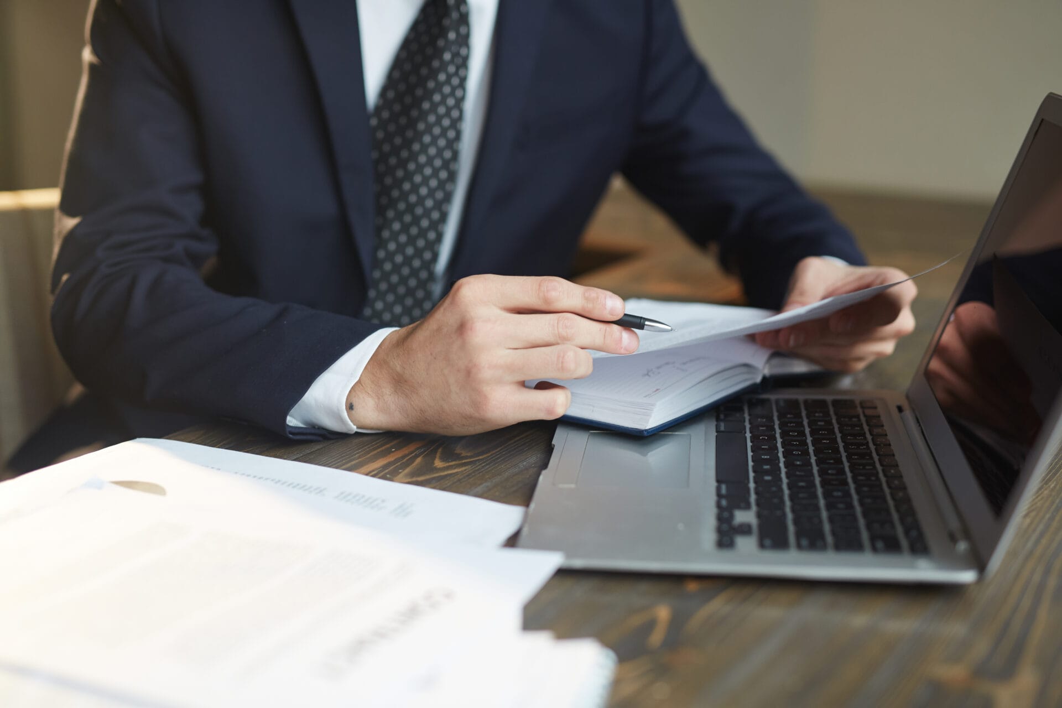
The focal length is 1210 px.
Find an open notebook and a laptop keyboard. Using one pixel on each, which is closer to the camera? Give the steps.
Open notebook: at (676, 369), depth ≈ 69.8 cm
Laptop keyboard: at (811, 478), depth ≈ 59.0 cm
Compare the depths: 59.0 < 69.8
Answer: laptop keyboard
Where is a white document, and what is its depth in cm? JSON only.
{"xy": [738, 318], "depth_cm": 67.5}
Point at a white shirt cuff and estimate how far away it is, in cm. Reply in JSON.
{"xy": [336, 390], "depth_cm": 65.5}
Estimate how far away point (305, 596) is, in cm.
48.1
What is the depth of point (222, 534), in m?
0.525
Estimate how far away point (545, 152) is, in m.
1.001
